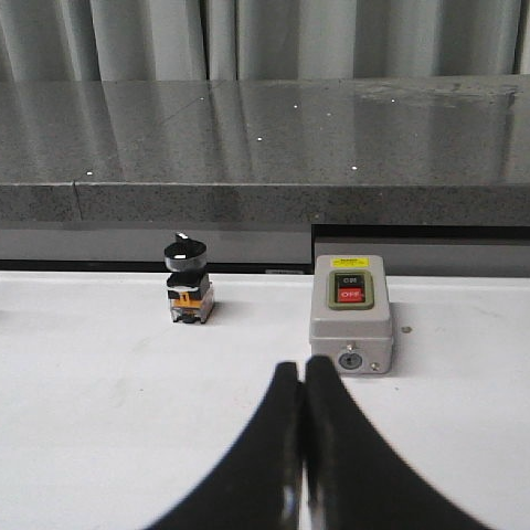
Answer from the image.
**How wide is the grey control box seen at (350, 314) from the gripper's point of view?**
~55 mm

